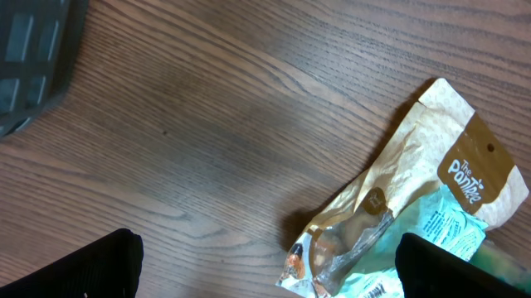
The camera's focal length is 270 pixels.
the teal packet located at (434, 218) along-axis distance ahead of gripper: 8.5 cm
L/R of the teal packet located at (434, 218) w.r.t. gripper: right
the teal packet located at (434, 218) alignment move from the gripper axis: right 12.6 cm, then down 6.2 cm
